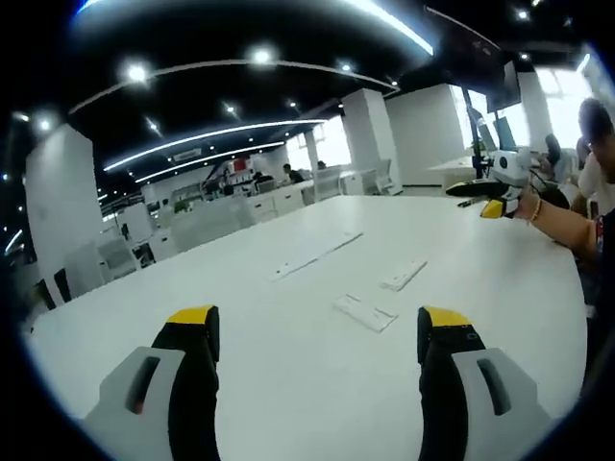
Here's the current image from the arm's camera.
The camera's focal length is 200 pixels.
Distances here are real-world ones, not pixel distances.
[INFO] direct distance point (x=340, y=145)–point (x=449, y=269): 5.79 meters.
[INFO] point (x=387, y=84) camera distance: 3.63 meters.
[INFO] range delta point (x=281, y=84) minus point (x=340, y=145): -2.23 meters.
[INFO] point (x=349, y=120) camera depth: 4.28 meters.
